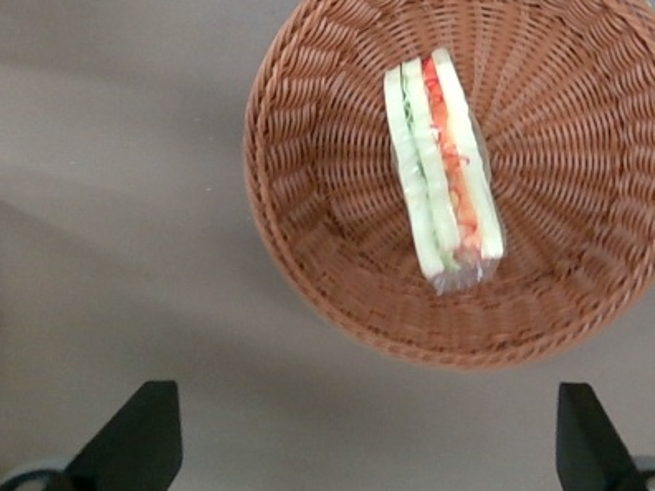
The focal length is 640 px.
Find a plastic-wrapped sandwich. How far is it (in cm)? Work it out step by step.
Pixel: (444, 172)
Edge pixels: (401, 180), (485, 161)
Span in the image = √((485 - 401)² + (180 - 161)²) = 86 px
Real span ≈ 5.0 cm
Depth = focal length · real span / span in the image = 640 · 5.0 / 86 = 37.2 cm
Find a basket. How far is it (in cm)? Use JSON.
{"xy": [573, 73], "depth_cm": 43.7}
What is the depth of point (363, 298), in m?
0.461
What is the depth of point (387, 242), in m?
0.475
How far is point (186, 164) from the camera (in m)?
0.478
